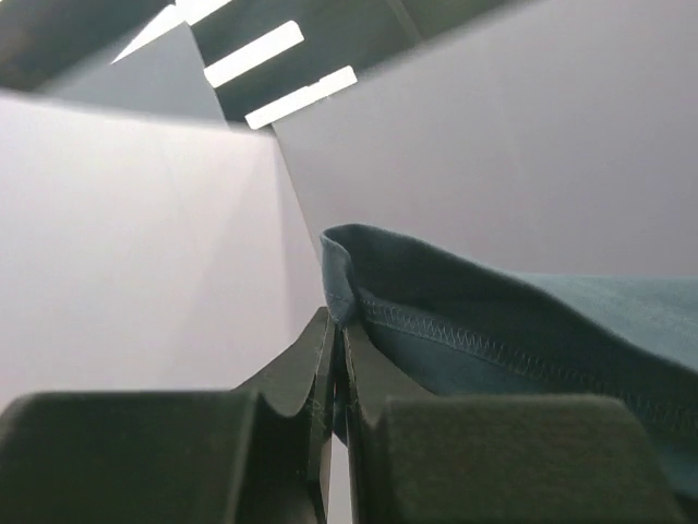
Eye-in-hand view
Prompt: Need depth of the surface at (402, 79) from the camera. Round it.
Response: approx. 72 cm

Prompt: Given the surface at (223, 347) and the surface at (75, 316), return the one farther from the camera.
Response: the surface at (223, 347)

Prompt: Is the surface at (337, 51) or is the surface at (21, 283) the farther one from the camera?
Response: the surface at (337, 51)

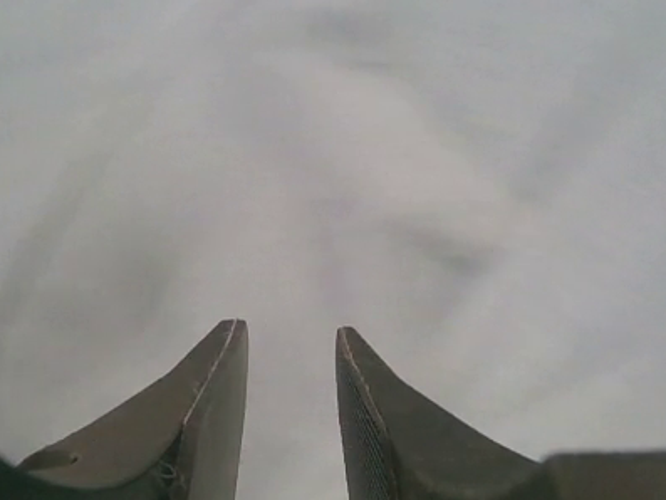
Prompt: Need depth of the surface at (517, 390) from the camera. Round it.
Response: approx. 28 cm

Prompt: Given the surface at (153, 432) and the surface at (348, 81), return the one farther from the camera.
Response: the surface at (348, 81)

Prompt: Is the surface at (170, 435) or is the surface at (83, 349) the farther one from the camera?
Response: the surface at (83, 349)

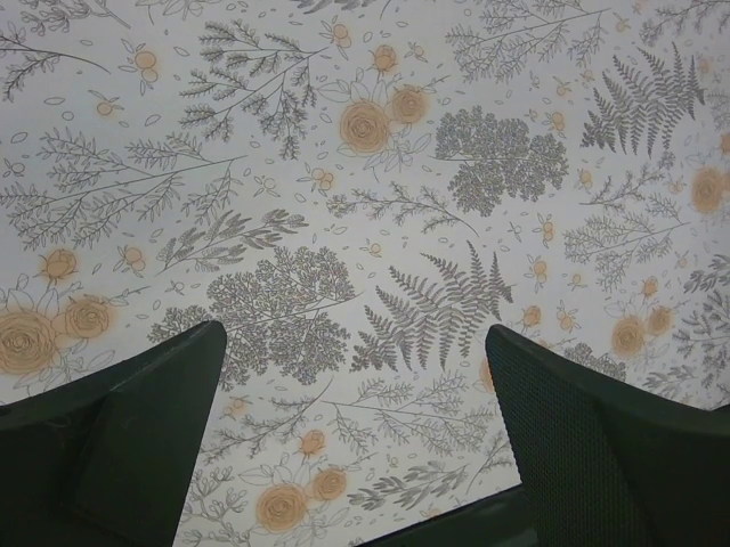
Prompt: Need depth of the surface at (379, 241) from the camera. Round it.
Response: approx. 35 cm

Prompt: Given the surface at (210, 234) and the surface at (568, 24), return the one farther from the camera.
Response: the surface at (568, 24)

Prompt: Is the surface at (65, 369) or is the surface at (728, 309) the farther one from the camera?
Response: the surface at (728, 309)

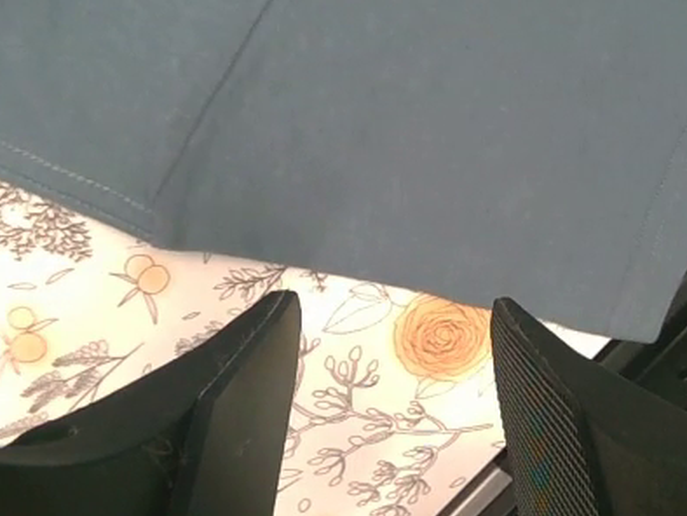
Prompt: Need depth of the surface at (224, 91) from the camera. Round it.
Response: approx. 21 cm

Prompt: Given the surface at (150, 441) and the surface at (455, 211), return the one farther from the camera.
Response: the surface at (455, 211)

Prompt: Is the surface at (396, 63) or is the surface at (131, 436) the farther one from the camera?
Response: the surface at (396, 63)

